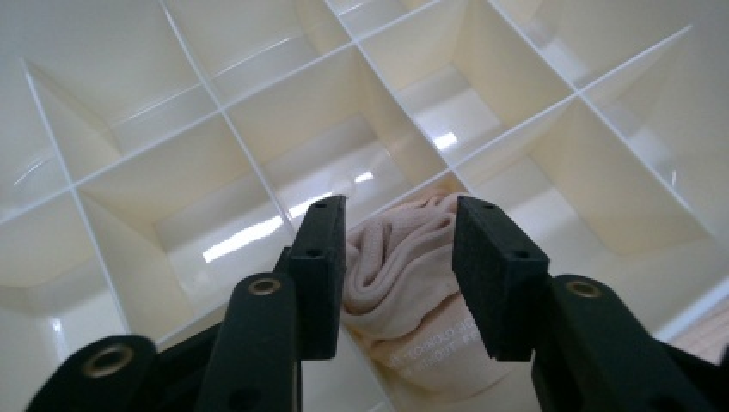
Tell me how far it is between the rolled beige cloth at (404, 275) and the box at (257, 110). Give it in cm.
Approx. 8.6 cm.
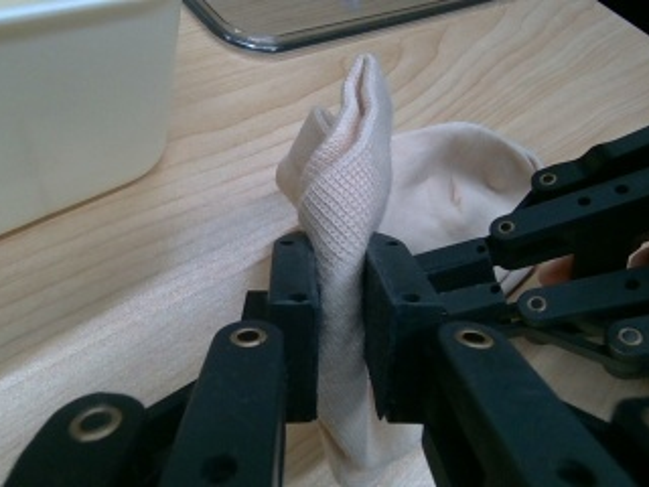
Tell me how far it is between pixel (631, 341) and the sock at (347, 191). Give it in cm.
Approx. 8.3 cm.
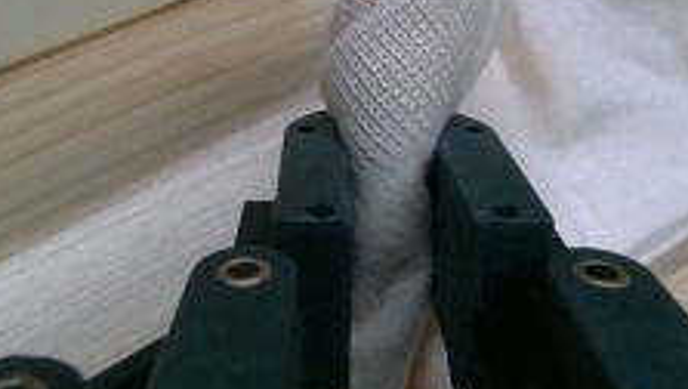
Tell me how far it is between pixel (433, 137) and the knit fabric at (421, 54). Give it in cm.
Approx. 1.2 cm.
